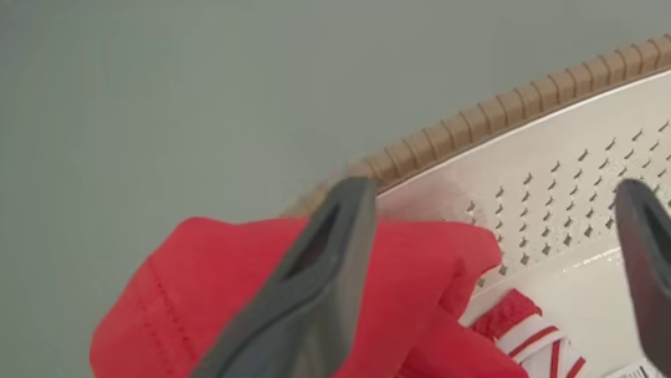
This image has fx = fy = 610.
Operator: In the actual world, pixel [379, 10] is how far from pixel [111, 198]? Use cm. Roughly is fine.
Robot: 19 centimetres
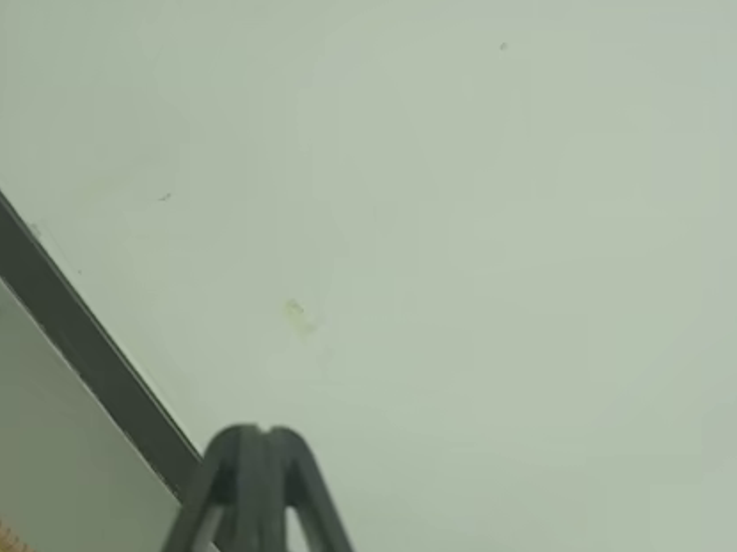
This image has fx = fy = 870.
Operator: In the actual world, pixel [137, 130] is how far from pixel [285, 261]? Use cm. Roughly is fine.
Robot: 14 centimetres
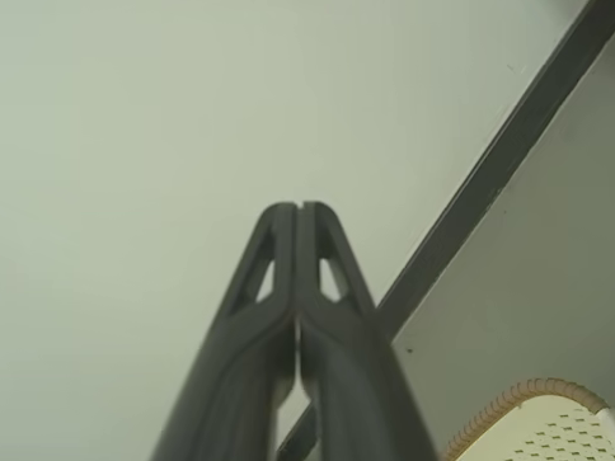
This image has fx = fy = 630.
Operator: In the actual world, pixel [549, 241] is how far from pixel [362, 168]? Use cm. Roughly is fine.
Robot: 20 centimetres
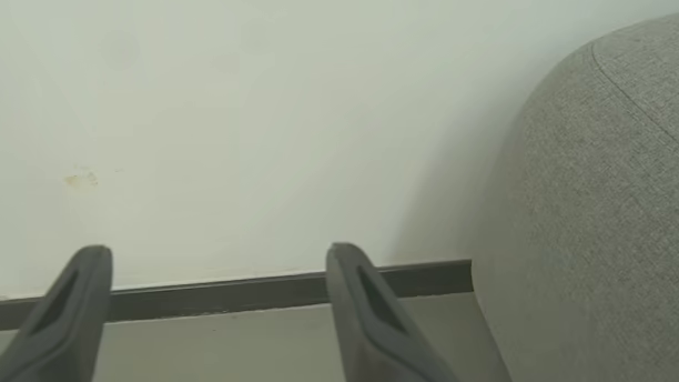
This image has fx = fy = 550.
Operator: In the actual world, pixel [315, 147] is how far from pixel [558, 287]? Use cm. Roughly is fine.
Robot: 24 centimetres
